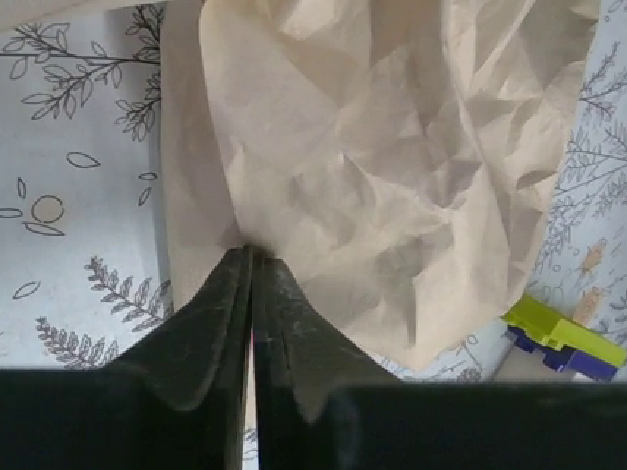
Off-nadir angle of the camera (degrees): 48
